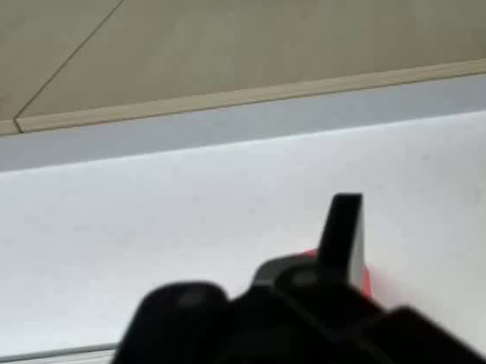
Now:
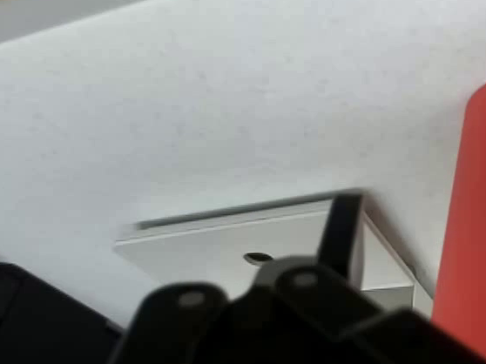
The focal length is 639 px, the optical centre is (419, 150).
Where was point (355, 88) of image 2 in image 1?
[204, 248]
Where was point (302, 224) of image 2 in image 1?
hidden
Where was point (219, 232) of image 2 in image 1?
out of view
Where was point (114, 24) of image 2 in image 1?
[18, 181]
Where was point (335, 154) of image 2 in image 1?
hidden
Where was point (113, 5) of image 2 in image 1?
[22, 166]
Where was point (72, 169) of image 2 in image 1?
out of view
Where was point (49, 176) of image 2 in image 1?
out of view
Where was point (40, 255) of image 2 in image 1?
out of view
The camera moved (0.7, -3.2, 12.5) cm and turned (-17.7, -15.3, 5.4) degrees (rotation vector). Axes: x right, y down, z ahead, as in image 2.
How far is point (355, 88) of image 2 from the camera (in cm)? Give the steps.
Match in image 1: (204, 248)
Lens distortion: small
Corrected for the turn = (204, 248) rotated by (17.7, 15.3, -5.4) degrees = (384, 59)
Parallax in x = 384 - 355 = 29 px
Pixels from centre = 384 - 419 = -35 px
Depth = (focal length · move right - pixels from centre · move ahead) / parallax = (639 · 0.7 - (-35) · 12.5) / 29 = (447.3 - (-437.5)) / 29 = 884.8 / 29 = 30.5 cm
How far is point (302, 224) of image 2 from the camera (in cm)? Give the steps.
Match in image 1: hidden, so can't triangulate
Estimated depth ≈ 37.9 cm
